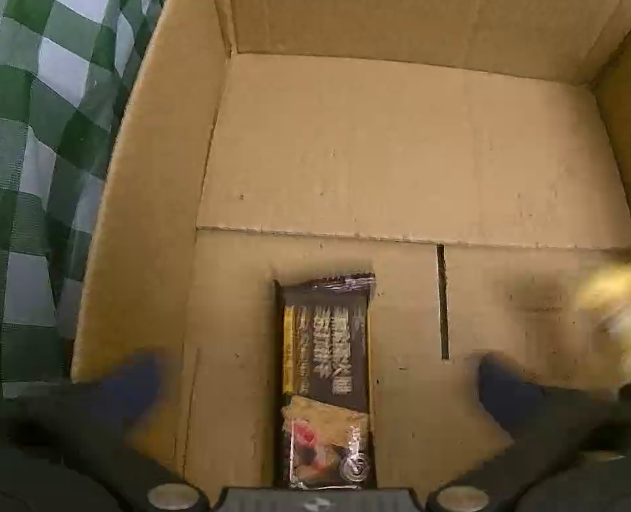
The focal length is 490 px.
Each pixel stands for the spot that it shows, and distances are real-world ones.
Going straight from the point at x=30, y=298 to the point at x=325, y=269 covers 14.4 centimetres.
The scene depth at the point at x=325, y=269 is 25.1 centimetres.
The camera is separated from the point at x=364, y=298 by 22.9 centimetres.
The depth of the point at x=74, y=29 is 21.7 centimetres.
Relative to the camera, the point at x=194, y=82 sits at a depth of 23.4 centimetres.
